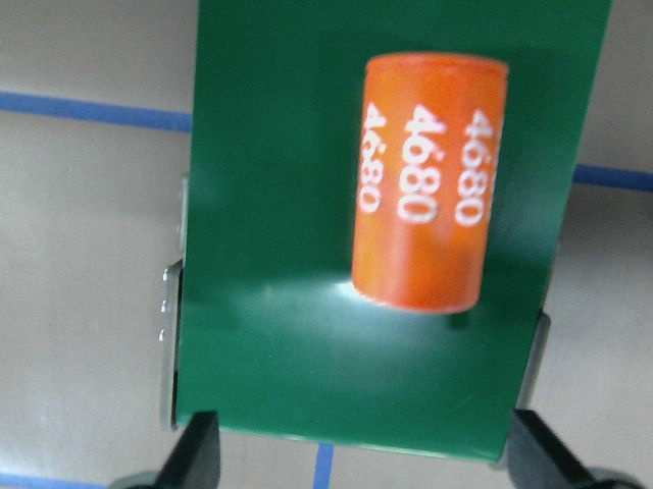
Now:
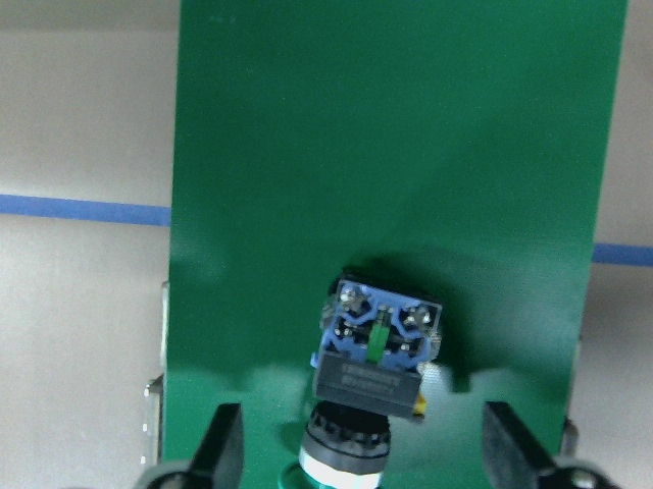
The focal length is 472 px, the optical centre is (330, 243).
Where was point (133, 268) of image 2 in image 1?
[145, 171]
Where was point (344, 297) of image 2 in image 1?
moved
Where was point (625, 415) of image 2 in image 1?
[594, 323]
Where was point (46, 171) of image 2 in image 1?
[58, 71]
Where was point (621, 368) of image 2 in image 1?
[595, 281]
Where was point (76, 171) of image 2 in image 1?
[88, 72]
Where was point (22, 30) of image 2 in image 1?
out of view
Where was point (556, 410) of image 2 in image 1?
[535, 303]
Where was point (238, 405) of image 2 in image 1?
on the gripper
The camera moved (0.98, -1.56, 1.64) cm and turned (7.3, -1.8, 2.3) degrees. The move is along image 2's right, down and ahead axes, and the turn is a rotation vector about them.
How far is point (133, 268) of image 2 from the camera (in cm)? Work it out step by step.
In image 1: (145, 171)
Lens distortion: small
With the camera's turn undone = (145, 171) rotated by (-7.3, 1.8, -2.3) degrees = (162, 239)
Shift in x = 162 - 133 = 29 px
Pixels from centre = 162 - 330 = -168 px
Depth = (focal length * move right - pixels from centre * move ahead) / shift = (472 * 0.98 - (-168) * 1.64) / 29 = (462.56 - (-275.52)) / 29 = 738.08 / 29 = 25.5 cm
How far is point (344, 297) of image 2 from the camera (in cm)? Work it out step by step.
In image 1: it moved, so can't triangulate
Depth ~ 15.4 cm
